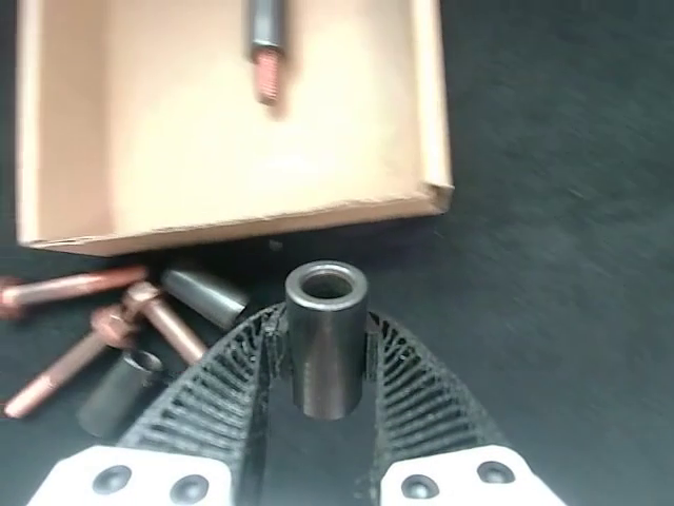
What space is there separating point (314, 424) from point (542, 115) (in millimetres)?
150

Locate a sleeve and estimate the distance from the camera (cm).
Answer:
(326, 353), 11.2 cm

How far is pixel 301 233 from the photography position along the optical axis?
200 mm

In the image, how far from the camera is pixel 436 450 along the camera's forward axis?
0.083 metres

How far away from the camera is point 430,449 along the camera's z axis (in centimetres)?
8.3

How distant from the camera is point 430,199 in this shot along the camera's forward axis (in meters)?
0.157

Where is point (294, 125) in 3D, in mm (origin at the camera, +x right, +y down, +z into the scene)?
(-16, -50, 199)

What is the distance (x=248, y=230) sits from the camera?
0.182m

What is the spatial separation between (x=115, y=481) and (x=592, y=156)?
17.8 cm

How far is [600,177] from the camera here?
174 mm

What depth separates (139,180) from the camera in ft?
0.701

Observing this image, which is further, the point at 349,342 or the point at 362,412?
the point at 362,412

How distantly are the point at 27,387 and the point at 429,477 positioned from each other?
0.660 feet

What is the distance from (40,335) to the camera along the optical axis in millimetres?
226

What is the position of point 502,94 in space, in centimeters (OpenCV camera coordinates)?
(6.6, -5.9, 18.6)

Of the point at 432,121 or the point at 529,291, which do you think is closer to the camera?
the point at 432,121

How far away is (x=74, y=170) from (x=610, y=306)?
0.211 metres

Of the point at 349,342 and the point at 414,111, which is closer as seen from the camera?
the point at 349,342
